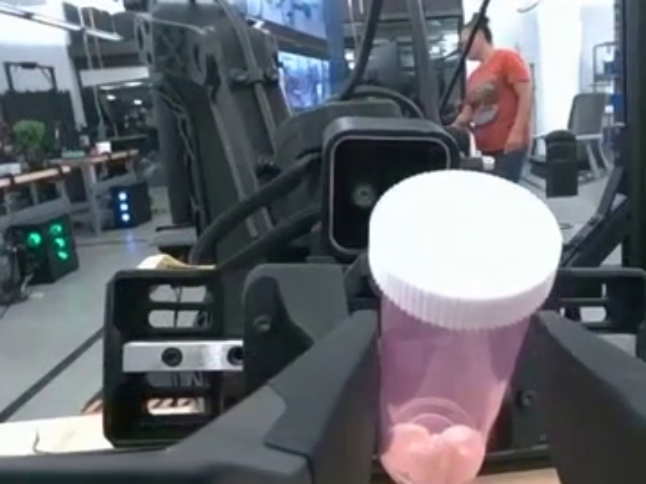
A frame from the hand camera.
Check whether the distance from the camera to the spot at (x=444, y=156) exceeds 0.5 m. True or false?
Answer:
False.
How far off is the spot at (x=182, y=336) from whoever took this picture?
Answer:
The camera sees the spot at (x=182, y=336) at a depth of 0.20 m.
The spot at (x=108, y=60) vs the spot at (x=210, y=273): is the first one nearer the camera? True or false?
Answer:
False.
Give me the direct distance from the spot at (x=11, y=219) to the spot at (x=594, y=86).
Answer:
distance from the spot at (x=11, y=219) to the spot at (x=594, y=86) is roughly 4.85 m
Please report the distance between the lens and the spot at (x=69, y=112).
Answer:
The z-distance from the camera to the spot at (x=69, y=112) is 5.54 m.
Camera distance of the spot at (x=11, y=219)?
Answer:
The z-distance from the camera to the spot at (x=11, y=219) is 4.53 m.
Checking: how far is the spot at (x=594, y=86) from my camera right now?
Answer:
Measured from the camera, the spot at (x=594, y=86) is 4.94 m away.
